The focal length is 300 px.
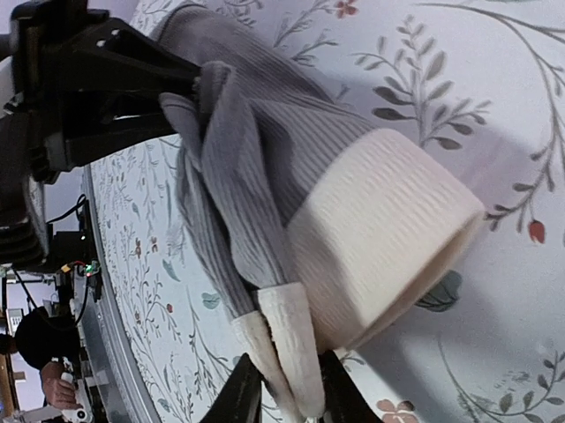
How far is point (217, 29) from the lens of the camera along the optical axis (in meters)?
0.151

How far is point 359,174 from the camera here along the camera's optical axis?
75 mm

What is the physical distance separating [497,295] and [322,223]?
2.16 inches

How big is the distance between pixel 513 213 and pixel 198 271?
0.540ft

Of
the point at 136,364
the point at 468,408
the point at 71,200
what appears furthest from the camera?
the point at 71,200

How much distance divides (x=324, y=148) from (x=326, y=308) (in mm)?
45

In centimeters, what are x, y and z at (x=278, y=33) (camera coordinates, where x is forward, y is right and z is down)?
(13.1, -0.3, -8.6)

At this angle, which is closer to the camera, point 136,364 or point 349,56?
point 349,56

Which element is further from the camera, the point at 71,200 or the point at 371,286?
the point at 71,200

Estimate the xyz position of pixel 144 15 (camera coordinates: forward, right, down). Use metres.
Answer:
(0.322, -0.191, -0.265)

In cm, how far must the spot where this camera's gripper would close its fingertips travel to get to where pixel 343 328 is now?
2.8

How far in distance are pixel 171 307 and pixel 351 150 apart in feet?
0.620

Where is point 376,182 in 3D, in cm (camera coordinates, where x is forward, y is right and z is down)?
(7.3, 2.3, -0.7)

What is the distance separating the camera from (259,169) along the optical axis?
3.61 inches

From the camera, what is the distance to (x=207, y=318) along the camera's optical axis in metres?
0.170

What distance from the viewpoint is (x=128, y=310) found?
298 mm

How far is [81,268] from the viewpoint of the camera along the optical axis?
0.441 metres

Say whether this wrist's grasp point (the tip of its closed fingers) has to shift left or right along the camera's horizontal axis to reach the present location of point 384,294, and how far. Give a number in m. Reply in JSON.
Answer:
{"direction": "right", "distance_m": 0.024}

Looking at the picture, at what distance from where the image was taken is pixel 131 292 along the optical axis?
0.282m

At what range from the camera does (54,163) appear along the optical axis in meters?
0.125

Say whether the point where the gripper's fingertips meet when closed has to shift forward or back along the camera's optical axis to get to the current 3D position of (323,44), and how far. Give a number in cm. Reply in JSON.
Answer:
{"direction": "forward", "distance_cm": 1.9}

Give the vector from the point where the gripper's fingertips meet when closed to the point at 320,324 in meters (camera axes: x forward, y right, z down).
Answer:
(-0.010, 0.009, -0.018)

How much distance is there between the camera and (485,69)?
2.70 inches

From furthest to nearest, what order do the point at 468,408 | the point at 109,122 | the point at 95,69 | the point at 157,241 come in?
the point at 157,241 → the point at 109,122 → the point at 95,69 → the point at 468,408

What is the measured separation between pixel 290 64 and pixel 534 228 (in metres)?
0.109

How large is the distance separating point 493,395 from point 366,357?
0.155ft

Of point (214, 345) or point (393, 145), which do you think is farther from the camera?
point (214, 345)
